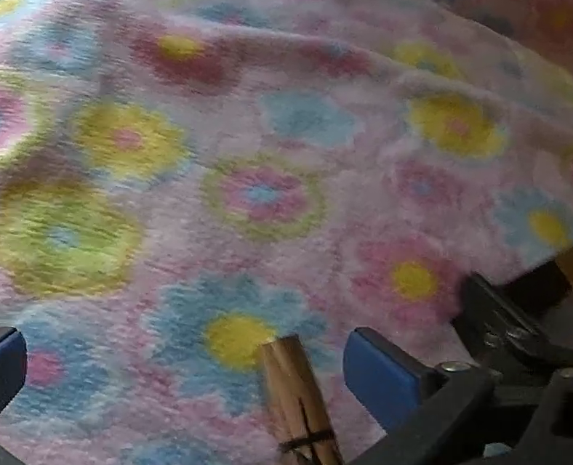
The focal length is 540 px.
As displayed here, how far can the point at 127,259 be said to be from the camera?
0.224 meters

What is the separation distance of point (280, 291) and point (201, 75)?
13.4 centimetres

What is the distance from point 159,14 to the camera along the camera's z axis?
0.304 meters

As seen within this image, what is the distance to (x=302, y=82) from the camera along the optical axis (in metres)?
0.303

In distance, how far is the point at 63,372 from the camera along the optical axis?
7.54 inches

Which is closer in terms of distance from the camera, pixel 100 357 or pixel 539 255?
pixel 100 357

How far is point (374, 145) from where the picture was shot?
28.3 cm

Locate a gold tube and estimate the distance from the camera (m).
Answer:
(299, 415), 0.189 m

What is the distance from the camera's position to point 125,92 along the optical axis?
10.81 inches

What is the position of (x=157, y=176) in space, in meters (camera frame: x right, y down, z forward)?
(-0.060, -0.026, 0.249)

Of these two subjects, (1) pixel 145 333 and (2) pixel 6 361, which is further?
(1) pixel 145 333

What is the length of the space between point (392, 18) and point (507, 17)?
16.4 cm

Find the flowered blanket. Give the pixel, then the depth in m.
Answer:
(185,99), 0.280 m

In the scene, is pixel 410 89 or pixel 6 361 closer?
pixel 6 361

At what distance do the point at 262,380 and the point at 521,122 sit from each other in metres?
0.234

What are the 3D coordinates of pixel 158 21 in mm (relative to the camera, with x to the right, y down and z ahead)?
(-73, -125, 296)

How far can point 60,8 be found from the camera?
289mm

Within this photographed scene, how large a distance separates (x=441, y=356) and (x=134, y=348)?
128 mm

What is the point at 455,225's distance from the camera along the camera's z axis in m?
0.265
